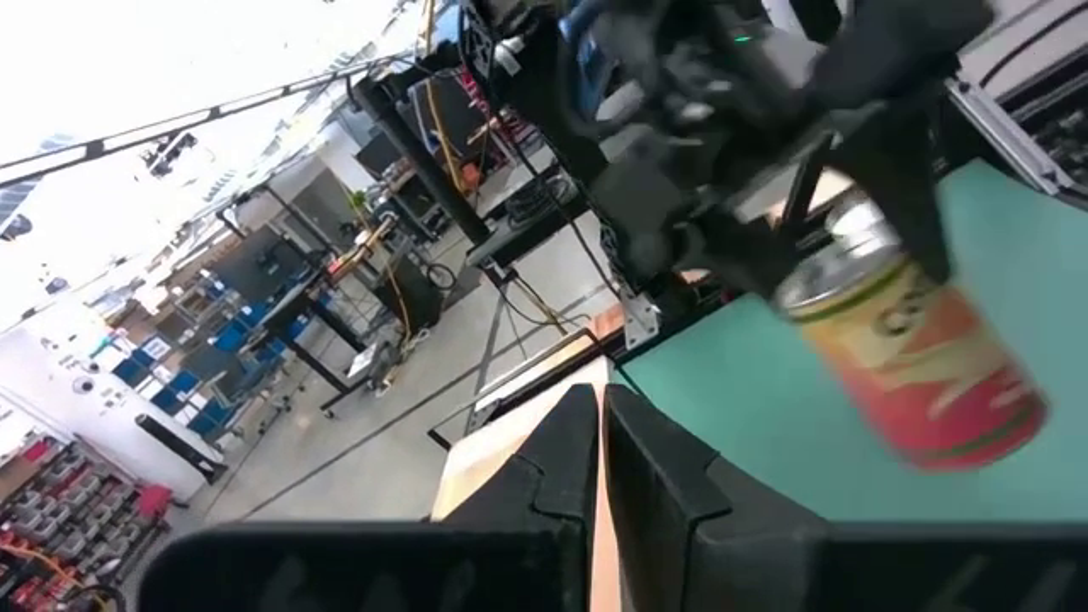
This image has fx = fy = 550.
Is the width of the can at (x=946, y=396) above 20 cm? Return a boolean.
false
At what distance from the camera does the can at (x=946, y=396) appear? Roughly is fine.
23 cm
